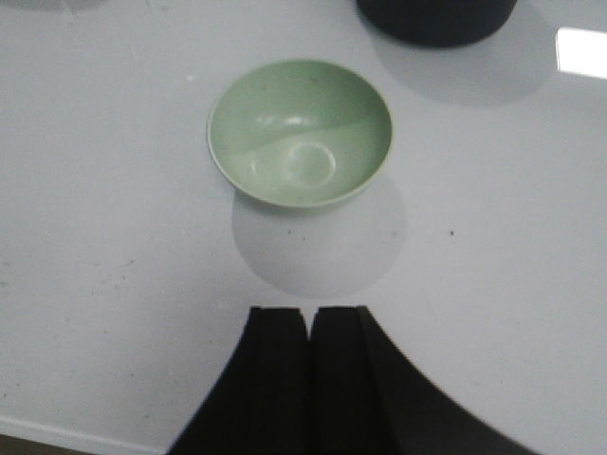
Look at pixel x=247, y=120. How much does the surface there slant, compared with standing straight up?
18 degrees

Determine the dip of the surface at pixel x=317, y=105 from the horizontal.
70 degrees

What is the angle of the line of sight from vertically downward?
26 degrees

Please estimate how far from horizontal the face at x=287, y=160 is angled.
2 degrees

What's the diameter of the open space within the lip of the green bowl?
12.9 cm

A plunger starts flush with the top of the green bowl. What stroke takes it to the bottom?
4.8 cm

